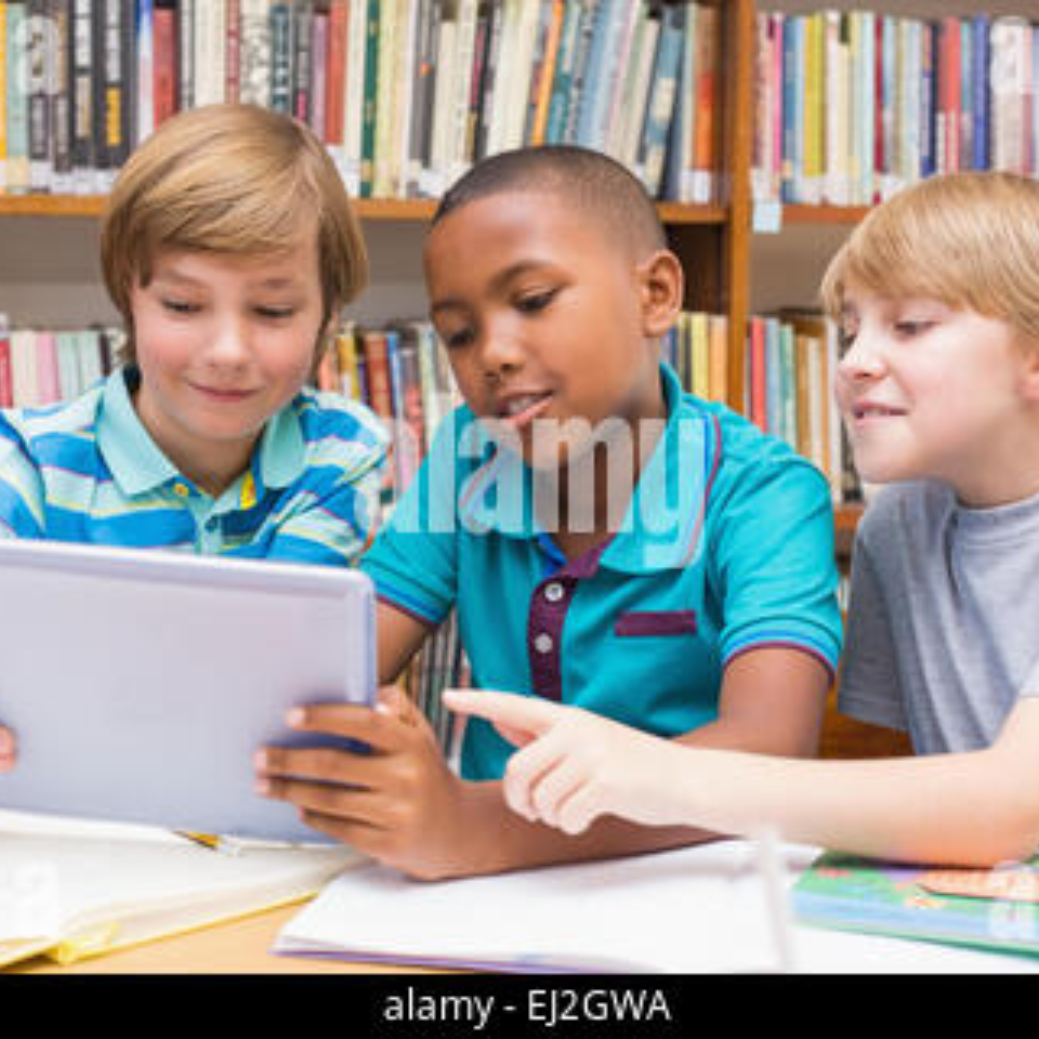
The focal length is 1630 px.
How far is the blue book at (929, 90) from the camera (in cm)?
241.4
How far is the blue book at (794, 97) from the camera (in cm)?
235.0
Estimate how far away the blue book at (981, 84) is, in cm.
243.6
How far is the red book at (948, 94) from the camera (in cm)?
242.0
